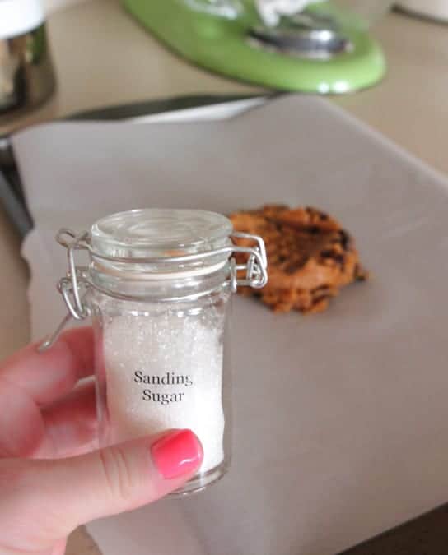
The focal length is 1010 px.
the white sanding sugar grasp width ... 4cm
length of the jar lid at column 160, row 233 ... 4cm
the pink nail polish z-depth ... 32cm
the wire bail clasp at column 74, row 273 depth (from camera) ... 33cm
